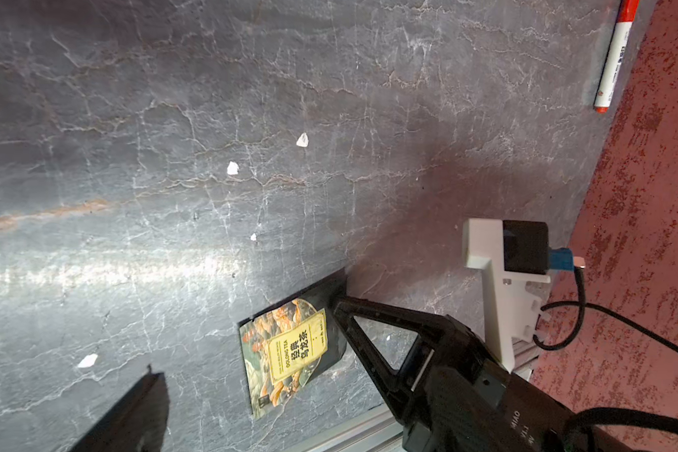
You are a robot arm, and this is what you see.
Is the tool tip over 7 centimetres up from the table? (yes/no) Yes.
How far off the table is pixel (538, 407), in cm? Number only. 12.7
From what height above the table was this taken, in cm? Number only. 17.0
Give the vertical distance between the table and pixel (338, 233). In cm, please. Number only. 0.0
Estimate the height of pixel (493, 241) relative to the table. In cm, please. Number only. 7.9
